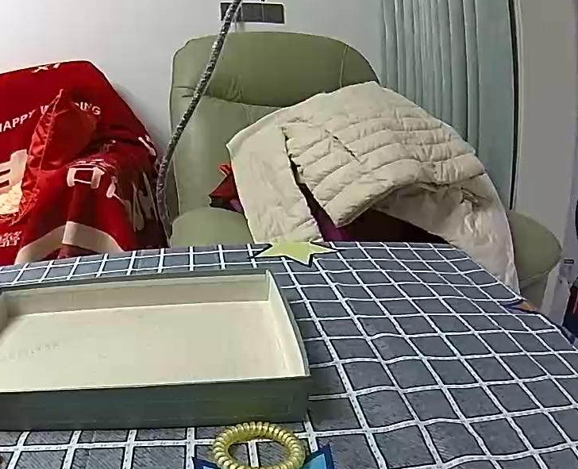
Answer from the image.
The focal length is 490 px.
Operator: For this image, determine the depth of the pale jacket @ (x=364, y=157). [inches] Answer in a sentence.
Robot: The pale jacket @ (x=364, y=157) appears at a camera distance of 35.1 in.
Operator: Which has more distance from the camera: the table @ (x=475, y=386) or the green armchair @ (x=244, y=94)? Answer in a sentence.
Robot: Between the green armchair @ (x=244, y=94) and the table @ (x=475, y=386), the more distant from the lens is the green armchair.
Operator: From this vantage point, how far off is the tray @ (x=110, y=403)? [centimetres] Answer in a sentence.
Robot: The z-distance from the camera to the tray @ (x=110, y=403) is 28.3 cm.
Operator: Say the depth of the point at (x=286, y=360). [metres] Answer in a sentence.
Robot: The point at (x=286, y=360) appears at a camera distance of 0.389 m.
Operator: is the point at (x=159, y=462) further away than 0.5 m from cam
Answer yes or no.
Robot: no
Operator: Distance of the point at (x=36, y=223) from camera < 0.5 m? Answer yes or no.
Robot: no
